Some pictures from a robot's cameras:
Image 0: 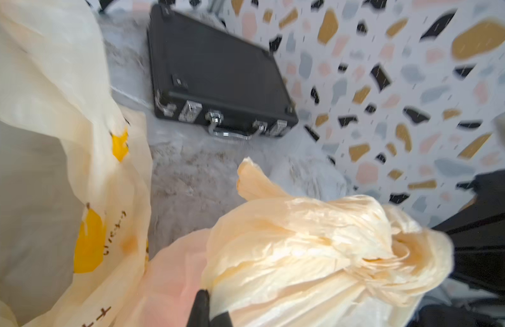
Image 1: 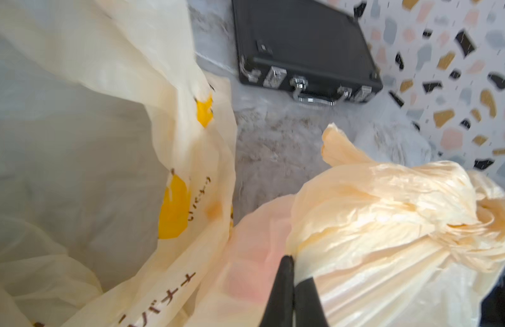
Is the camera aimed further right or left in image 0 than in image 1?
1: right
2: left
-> 1
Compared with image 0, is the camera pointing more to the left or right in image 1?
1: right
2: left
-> 2
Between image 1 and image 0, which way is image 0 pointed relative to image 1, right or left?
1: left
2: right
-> 2
